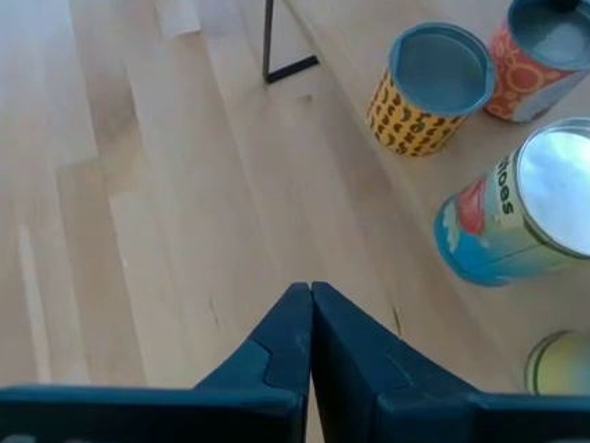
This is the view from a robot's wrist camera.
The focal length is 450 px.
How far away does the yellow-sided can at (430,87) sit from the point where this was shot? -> about 27.2cm
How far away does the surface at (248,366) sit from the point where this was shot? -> about 6.3cm
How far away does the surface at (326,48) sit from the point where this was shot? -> about 33.6cm
